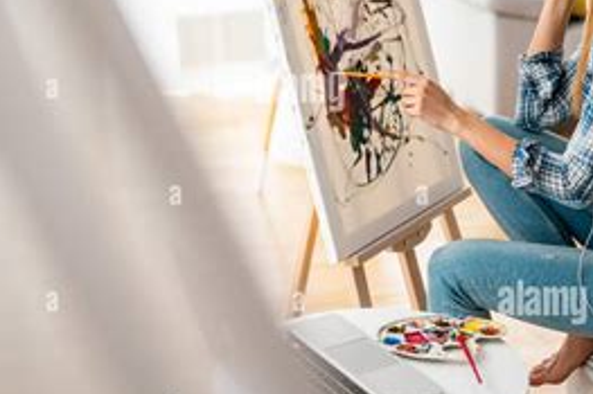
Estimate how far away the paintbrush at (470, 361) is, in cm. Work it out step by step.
Edge pixels: (460, 332), (479, 384)
True span parallel to the image plane: about 7.3 cm
Apparent span = sqrt((479 - 460)^2 + (384 - 332)^2) = 55 px
Focal length: about 1300 px
Distance = focal length * true span / apparent span = 1300 * 7.3 / 55 = 172.5 cm
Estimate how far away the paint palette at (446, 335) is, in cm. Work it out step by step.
Edge pixels: (376, 331), (501, 339)
True span parallel to the image plane: about 17.1 cm
Apparent span = sqrt((501 - 376)^2 + (339 - 331)^2) = 125 px
Distance = focal length * true span / apparent span = 1300 * 17.1 / 125 = 177.8 cm
